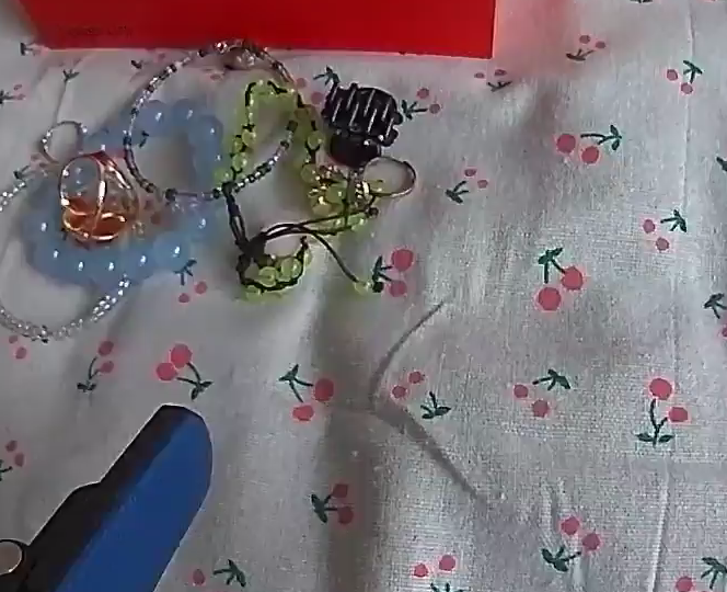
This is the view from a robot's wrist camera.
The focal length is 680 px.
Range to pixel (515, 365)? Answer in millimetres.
I'd say 166 millimetres.
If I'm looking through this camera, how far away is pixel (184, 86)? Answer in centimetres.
22.2 centimetres or so.
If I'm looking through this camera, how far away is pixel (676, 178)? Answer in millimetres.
Close to 178 millimetres.
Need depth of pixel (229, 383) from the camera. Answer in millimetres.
180 millimetres, roughly.
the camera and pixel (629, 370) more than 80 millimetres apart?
Yep
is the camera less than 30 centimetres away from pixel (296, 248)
Yep
